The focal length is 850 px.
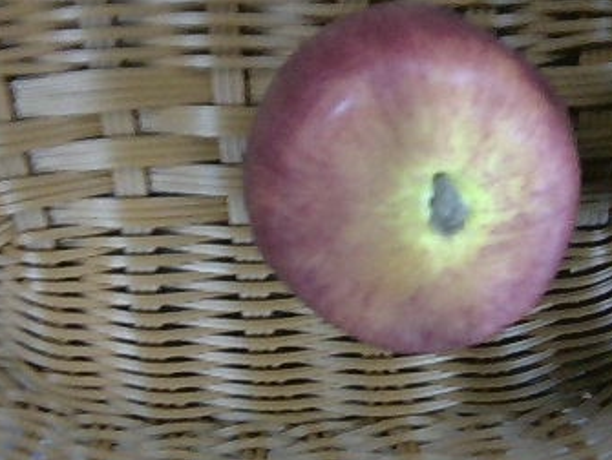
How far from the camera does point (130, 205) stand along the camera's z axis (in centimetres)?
23.2

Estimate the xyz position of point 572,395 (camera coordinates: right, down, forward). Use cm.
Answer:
(8.2, 5.1, 25.9)

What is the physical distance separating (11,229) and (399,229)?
0.12 m

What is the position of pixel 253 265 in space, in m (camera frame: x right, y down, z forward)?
(-0.015, 0.010, 0.239)

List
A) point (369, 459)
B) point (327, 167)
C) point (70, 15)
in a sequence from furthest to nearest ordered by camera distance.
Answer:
point (369, 459) > point (70, 15) > point (327, 167)

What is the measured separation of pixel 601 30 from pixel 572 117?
2.5cm

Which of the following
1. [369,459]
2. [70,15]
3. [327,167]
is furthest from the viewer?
[369,459]

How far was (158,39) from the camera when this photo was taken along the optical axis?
222 mm

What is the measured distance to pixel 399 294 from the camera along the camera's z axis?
17.3cm

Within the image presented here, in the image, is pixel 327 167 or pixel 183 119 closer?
pixel 327 167

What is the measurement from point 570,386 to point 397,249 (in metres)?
0.12

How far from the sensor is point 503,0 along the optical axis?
8.68 inches

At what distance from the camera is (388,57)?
164mm

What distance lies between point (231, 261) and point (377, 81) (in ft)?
0.30

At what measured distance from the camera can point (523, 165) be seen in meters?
0.17

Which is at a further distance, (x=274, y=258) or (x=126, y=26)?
(x=126, y=26)

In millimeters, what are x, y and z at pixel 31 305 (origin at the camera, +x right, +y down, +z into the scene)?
(-76, 21, 241)

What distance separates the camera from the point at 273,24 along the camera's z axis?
0.22m

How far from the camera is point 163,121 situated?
0.751 feet

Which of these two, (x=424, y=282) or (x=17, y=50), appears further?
(x=17, y=50)

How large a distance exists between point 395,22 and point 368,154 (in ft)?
0.09

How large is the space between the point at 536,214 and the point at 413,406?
0.339ft

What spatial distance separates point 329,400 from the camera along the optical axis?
0.833 ft
